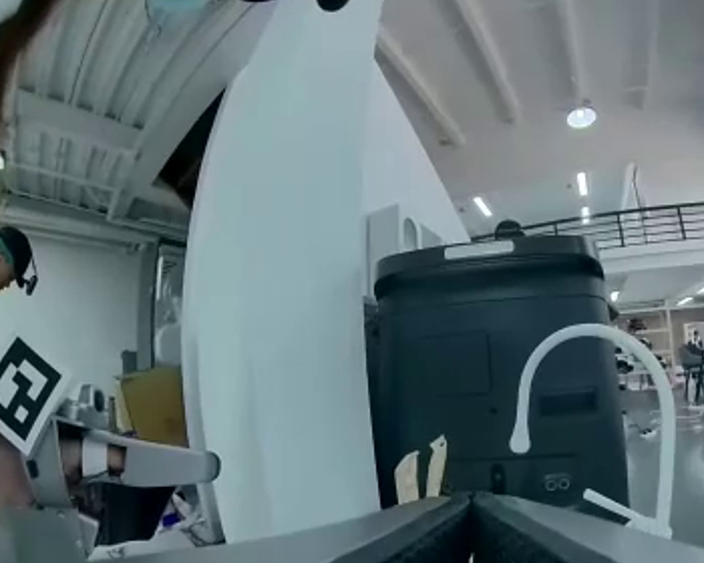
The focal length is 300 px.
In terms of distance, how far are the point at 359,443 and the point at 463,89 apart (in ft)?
18.437

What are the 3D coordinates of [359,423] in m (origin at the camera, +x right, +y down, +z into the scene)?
(0.001, 0.270, 0.561)

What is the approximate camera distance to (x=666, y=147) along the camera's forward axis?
3.431 m

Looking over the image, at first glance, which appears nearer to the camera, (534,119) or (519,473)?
(519,473)

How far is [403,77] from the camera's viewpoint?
14.327 ft

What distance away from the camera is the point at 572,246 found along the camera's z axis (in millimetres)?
454

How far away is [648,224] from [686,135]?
195.6cm

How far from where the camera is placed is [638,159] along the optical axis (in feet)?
12.647

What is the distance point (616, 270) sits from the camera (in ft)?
11.981

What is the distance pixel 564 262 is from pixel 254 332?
1.808 ft

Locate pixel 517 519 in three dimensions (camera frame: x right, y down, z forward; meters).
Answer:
(0.044, 0.071, 0.063)

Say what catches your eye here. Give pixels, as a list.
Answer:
- toothbrushes (435, 471)

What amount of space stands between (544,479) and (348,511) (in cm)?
38.1

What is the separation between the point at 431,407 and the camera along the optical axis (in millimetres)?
554

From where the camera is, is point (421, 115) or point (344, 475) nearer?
point (344, 475)

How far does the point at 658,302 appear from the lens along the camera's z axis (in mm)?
3808

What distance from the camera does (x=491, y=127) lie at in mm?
5068

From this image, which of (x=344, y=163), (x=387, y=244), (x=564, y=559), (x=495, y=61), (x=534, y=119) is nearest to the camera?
(x=564, y=559)
